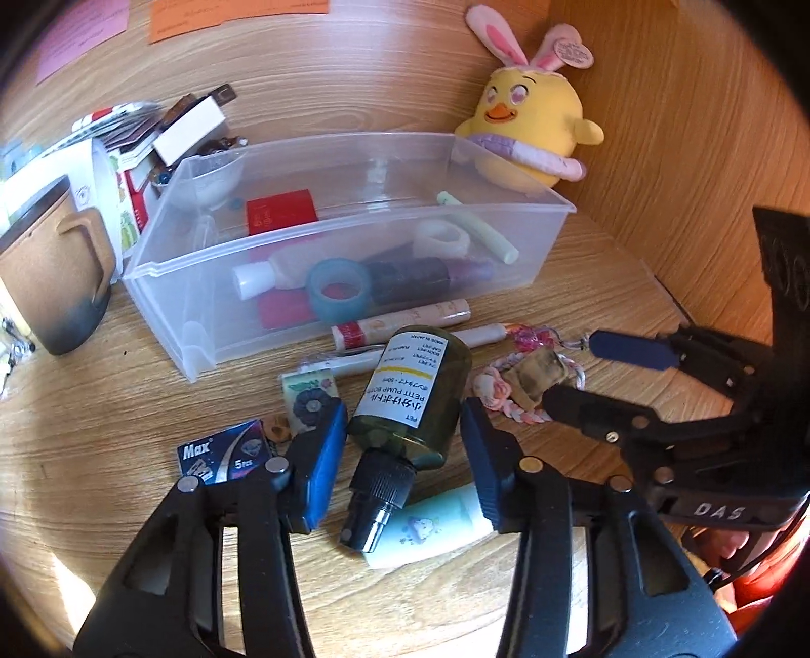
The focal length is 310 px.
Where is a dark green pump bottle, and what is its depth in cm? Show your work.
Location: (406, 416)
Edges: (349, 424), (447, 454)
Size in pixels = sqrt((447 - 349)^2 + (454 - 424)^2) = 102 px
Real size: about 3.8 cm
Depth = focal length * real size / size in pixels = 310 * 3.8 / 102 = 11.5 cm
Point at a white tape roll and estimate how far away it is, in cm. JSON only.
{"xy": [440, 238], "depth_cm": 15.4}
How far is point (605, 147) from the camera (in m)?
0.29
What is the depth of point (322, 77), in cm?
26.8
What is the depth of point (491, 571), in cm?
10.0
